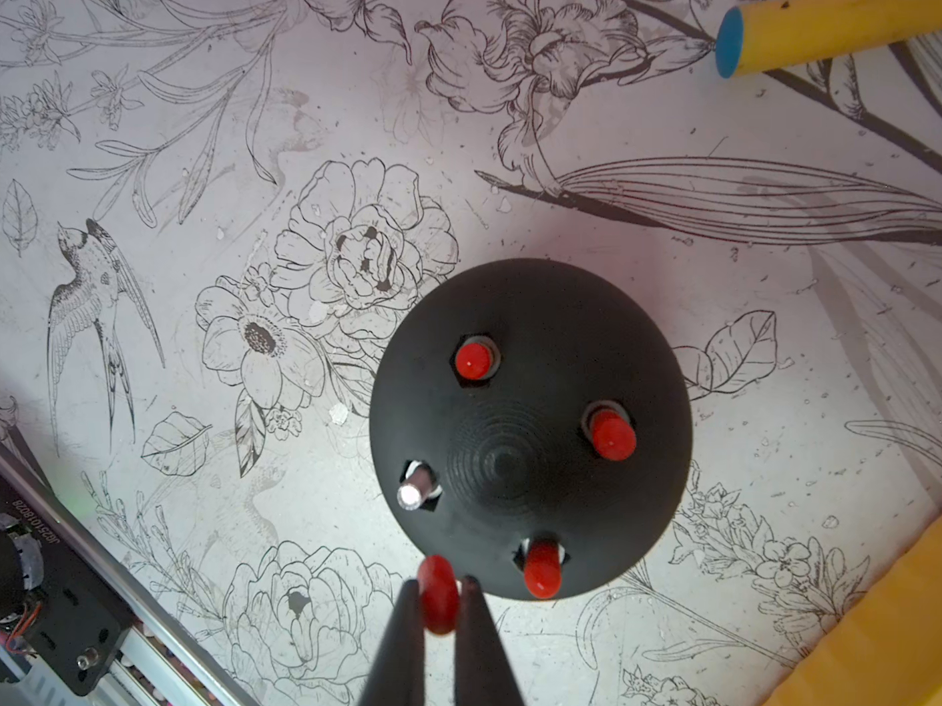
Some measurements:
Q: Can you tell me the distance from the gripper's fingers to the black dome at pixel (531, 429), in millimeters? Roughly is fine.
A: around 48 millimeters
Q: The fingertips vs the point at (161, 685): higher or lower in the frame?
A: higher
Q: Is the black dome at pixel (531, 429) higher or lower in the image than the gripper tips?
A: higher
